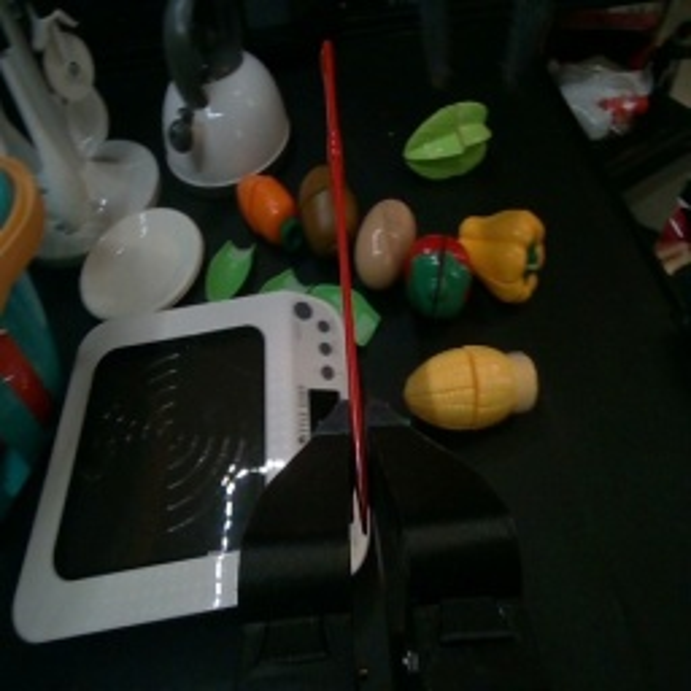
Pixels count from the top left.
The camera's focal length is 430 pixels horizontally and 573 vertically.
How far is point x=149, y=538 from where the picture was taken in centimetres? Format: JSON
Answer: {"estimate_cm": 22.4}
i need the depth for point x=55, y=187
(Unit: centimetres) Format: JSON
Answer: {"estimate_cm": 34.3}
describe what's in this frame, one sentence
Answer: A black gripper holds a thin red object over a dark table with toy vegetables, a toy kettle, a small white dish and a white-framed toy cooktop.
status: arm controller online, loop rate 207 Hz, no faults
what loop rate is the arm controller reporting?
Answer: The arm controller reports a loop rate of 207 Hz.
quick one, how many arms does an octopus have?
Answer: Eight arms
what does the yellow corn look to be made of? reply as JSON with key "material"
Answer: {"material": "plastic"}
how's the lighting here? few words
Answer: Dim, with dark surroundings
